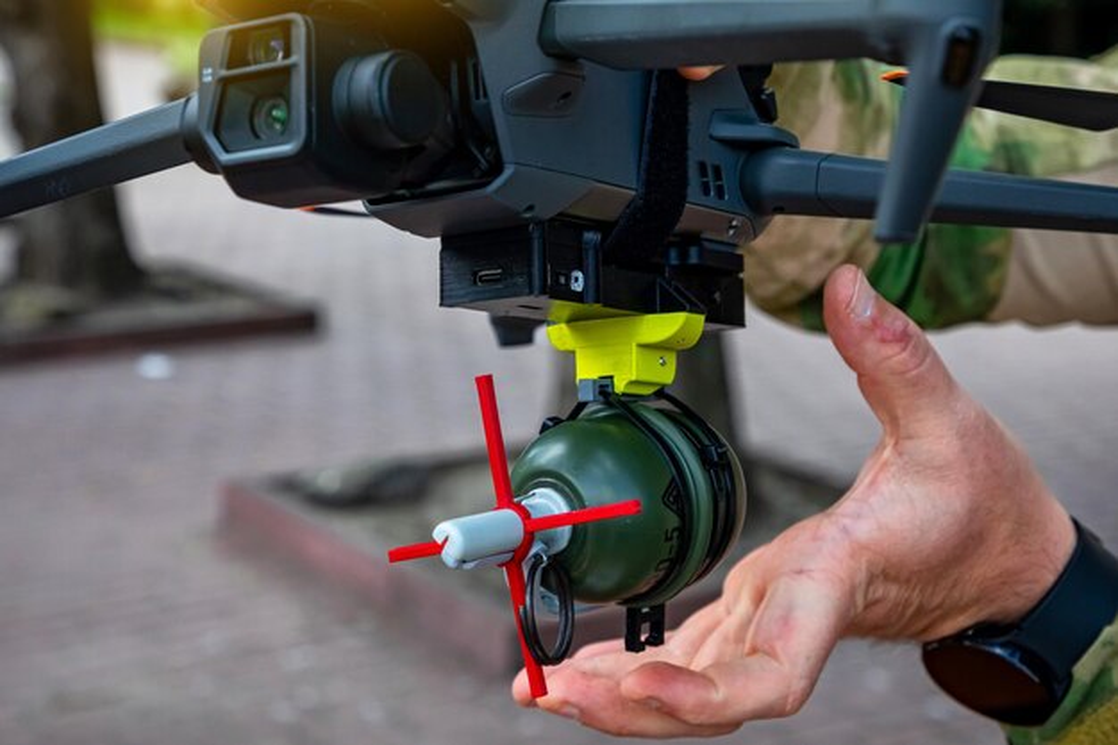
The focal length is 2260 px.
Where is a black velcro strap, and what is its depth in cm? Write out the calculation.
Pixel: (656, 175)
Opposite edges: (636, 263), (679, 75)
Size in the image = √((679 − 636)² + (263 − 75)²) = 193 px
Actual size ≈ 6.0 cm
Depth = focal length × actual size / size in the image = 2260 × 6.0 / 193 = 70.3 cm
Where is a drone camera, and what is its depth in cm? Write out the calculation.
Pixel: (318, 111)
Opposite edges: (199, 93), (456, 133)
Size in the image = √((456 − 199)² + (133 − 93)²) = 260 px
Actual size ≈ 7.5 cm
Depth = focal length × actual size / size in the image = 2260 × 7.5 / 260 = 65.2 cm
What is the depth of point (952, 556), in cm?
92.5
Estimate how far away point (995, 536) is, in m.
0.936
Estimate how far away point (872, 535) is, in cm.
90.0
